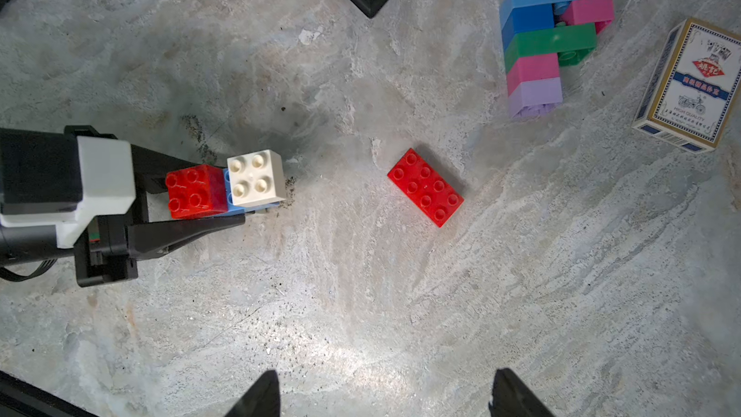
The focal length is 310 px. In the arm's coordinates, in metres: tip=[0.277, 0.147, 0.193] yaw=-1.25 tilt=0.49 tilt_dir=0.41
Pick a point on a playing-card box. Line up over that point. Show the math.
Playing-card box: pixel (694, 86)
Spot straight below the gripper: (392, 274)
Gap right in the picture ≈ 0.246 m
Gap up in the picture ≈ 0.151 m
Picture right, in the arm's axes = (cos(yaw), sin(yaw)) = (cos(-1.25), sin(-1.25)) = (0.315, -0.949)
Picture up, in the arm's axes = (-sin(yaw), cos(yaw)) = (0.949, 0.315)
Move = gap right · picture right + gap up · picture up = 0.246 · (0.315, -0.949) + 0.151 · (0.949, 0.315) = (0.221, -0.186) m
Goal = tip + move = (0.277, 0.147) + (0.221, -0.186) = (0.498, -0.039) m
Length of the move = √(0.221² + (-0.186)²) = 0.289 m
Already lined up (within 0.02 m)? 0.289 ≥ 0.02, so no
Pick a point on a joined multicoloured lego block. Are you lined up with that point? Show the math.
Joined multicoloured lego block: pixel (534, 42)
Spot straight below the gripper: (392, 274)
Gap right in the picture ≈ 0.113 m
Gap up in the picture ≈ 0.183 m
Picture right, in the arm's axes = (cos(yaw), sin(yaw)) = (cos(-1.25), sin(-1.25)) = (0.315, -0.949)
Picture up, in the arm's axes = (-sin(yaw), cos(yaw)) = (0.949, 0.315)
Move = gap right · picture right + gap up · picture up = 0.113 · (0.315, -0.949) + 0.183 · (0.949, 0.315) = (0.209, -0.050) m
Goal = tip + move = (0.277, 0.147) + (0.209, -0.050) = (0.486, 0.097) m
Length of the move = √(0.209² + (-0.050)²) = 0.215 m
Lined up (within 0.02 m)? 0.215 ≥ 0.02, so no
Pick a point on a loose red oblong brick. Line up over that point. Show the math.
Loose red oblong brick: pixel (426, 186)
Spot straight below the gripper: (392, 274)
Gap right in the picture ≈ 0.028 m
Gap up in the picture ≈ 0.073 m
Picture right, in the arm's axes = (cos(yaw), sin(yaw)) = (cos(-1.25), sin(-1.25)) = (0.315, -0.949)
Picture up, in the arm's axes = (-sin(yaw), cos(yaw)) = (0.949, 0.315)
Move = gap right · picture right + gap up · picture up = 0.028 · (0.315, -0.949) + 0.073 · (0.949, 0.315) = (0.078, -0.004) m
Goal = tip + move = (0.277, 0.147) + (0.078, -0.004) = (0.355, 0.143) m
Length of the move = √(0.078² + (-0.004)²) = 0.078 m
Already lined up (within 0.02 m)? 0.078 ≥ 0.02, so no
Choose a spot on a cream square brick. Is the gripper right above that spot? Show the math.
Cream square brick: pixel (255, 177)
Spot straight below the gripper: (392, 274)
Gap right in the picture ≈ -0.103 m
Gap up in the picture ≈ 0.075 m
Picture right, in the arm's axes = (cos(yaw), sin(yaw)) = (cos(-1.25), sin(-1.25)) = (0.315, -0.949)
Picture up, in the arm's axes = (-sin(yaw), cos(yaw)) = (0.949, 0.315)
Move = gap right · picture right + gap up · picture up = -0.103 · (0.315, -0.949) + 0.075 · (0.949, 0.315) = (0.039, 0.121) m
Goal = tip + move = (0.277, 0.147) + (0.039, 0.121) = (0.316, 0.268) m
Length of the move = √(0.039² + 0.121²) = 0.127 m
Lined up (within 0.02 m)? 0.127 ≥ 0.02, so no
